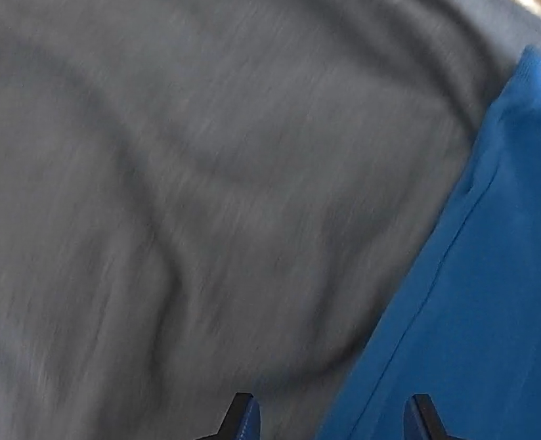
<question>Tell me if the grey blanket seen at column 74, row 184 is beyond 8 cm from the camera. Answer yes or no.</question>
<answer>yes</answer>
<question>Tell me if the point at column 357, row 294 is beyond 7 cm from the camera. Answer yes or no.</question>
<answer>yes</answer>
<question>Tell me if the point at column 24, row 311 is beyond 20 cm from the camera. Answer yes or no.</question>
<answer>no</answer>
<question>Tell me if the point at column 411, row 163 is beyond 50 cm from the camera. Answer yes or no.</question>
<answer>no</answer>
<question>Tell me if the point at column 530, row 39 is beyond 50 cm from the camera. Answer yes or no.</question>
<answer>no</answer>
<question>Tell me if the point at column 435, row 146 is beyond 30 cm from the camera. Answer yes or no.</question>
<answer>no</answer>
